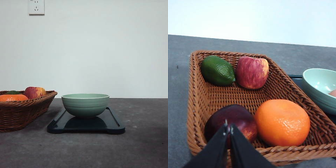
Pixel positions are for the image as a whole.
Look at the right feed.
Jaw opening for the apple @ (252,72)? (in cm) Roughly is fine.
7 cm
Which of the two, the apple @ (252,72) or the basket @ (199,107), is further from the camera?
The apple
